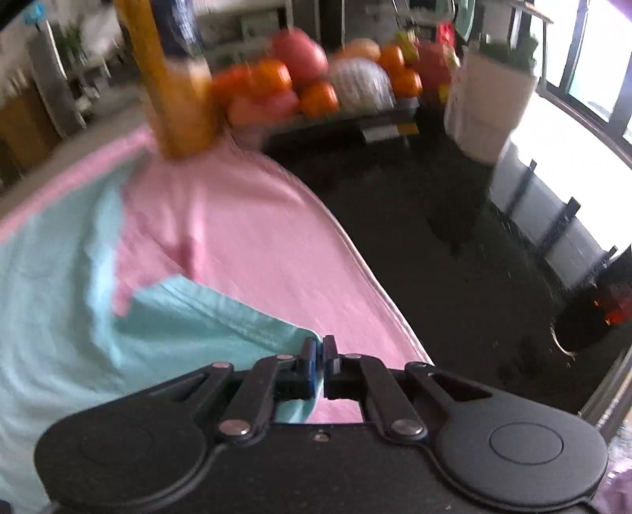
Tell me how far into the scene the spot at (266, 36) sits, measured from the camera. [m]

1.521 m

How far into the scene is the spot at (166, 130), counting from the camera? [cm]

27.2 cm

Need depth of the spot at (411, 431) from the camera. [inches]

2.1 in

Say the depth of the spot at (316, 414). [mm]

160 mm

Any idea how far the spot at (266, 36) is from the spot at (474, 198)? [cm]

208.2 cm

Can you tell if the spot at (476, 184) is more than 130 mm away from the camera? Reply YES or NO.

YES

